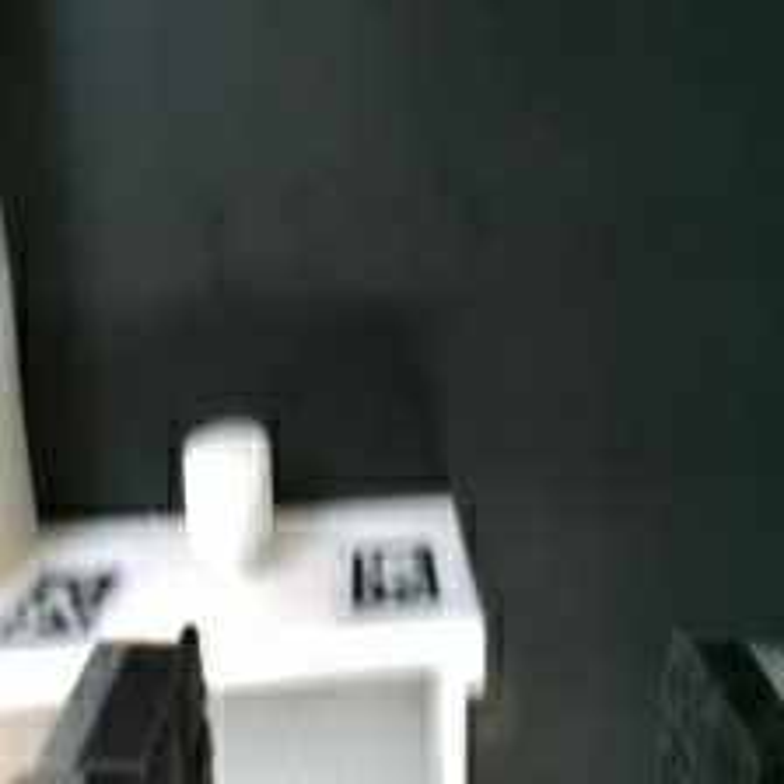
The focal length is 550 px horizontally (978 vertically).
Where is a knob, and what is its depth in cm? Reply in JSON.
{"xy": [225, 491], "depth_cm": 12.3}
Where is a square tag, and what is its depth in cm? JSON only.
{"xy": [393, 575], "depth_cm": 12.9}
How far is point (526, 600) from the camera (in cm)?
16.3
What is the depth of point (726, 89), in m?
0.144
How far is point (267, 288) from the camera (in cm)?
14.5
